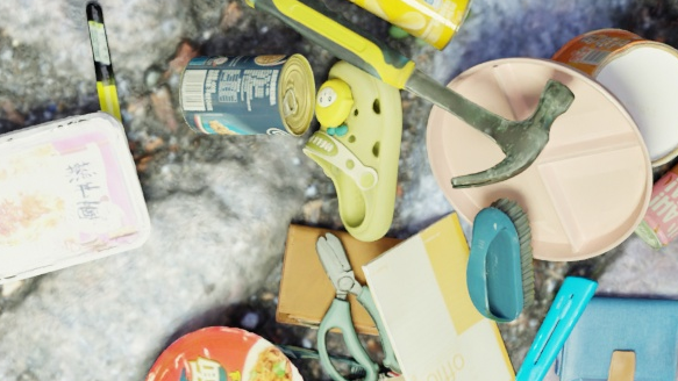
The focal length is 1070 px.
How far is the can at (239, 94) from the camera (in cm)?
101.7
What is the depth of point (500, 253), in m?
1.061
